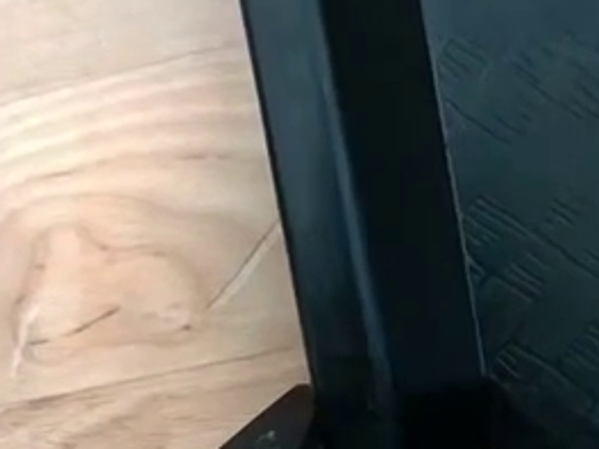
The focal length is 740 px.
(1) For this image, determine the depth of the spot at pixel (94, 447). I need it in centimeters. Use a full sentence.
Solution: From the viewpoint of this photo, the spot at pixel (94, 447) is 11.9 centimeters away.
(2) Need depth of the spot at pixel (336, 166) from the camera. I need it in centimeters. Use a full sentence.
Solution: Judging by eye, the spot at pixel (336, 166) is 9.5 centimeters from the camera.
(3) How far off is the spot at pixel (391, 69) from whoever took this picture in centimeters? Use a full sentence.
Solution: The z-distance from the camera to the spot at pixel (391, 69) is 9.7 centimeters.
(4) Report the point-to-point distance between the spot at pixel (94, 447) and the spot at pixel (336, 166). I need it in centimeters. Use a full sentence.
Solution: The real-world distance between the spot at pixel (94, 447) and the spot at pixel (336, 166) is approximately 6.3 centimeters.
